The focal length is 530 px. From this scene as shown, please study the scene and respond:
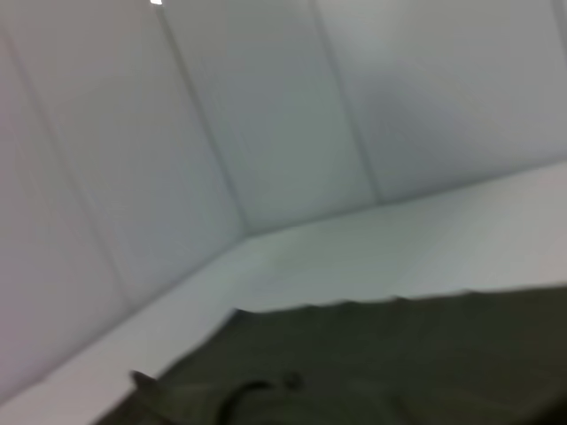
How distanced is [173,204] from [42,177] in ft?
0.97

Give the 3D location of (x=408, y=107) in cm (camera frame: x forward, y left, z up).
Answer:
(101.8, -22.7, 20.4)

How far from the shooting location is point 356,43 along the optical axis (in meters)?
1.02

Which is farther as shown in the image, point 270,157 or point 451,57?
point 270,157

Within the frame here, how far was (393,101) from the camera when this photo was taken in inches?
40.55

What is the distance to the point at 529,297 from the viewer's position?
0.52 m

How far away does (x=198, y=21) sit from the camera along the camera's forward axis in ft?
3.95

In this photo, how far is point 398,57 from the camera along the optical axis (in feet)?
3.25

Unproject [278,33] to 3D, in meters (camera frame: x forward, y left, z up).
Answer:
(1.105, 0.020, 0.373)

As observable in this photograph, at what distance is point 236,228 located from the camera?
1351 mm

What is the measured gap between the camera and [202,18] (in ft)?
3.92

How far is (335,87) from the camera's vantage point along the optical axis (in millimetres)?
1086

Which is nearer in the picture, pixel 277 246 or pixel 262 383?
pixel 262 383

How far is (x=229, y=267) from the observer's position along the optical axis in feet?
3.77

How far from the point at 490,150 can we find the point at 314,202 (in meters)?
0.41

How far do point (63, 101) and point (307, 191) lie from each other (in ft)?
1.77

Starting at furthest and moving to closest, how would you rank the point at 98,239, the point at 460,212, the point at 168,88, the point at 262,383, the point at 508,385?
the point at 168,88 → the point at 98,239 → the point at 460,212 → the point at 262,383 → the point at 508,385

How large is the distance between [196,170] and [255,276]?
15.32 inches

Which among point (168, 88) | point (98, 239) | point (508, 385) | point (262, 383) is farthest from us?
point (168, 88)

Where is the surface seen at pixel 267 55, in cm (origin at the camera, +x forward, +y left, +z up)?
(114.3, 4.6, 33.9)

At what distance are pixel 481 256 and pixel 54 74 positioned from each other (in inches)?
32.86

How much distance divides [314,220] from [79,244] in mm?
514

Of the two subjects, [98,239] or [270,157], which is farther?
[270,157]
